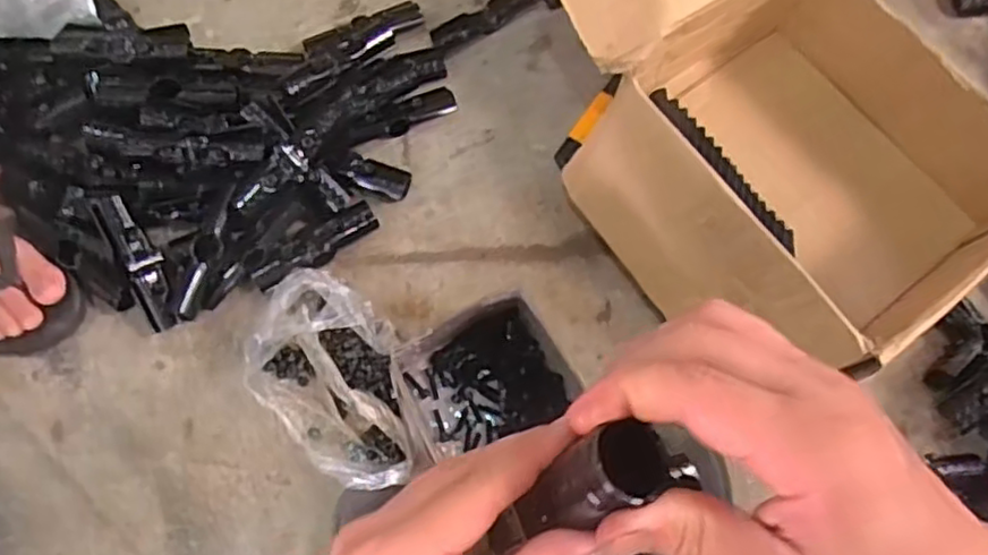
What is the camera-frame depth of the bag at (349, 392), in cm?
66.7
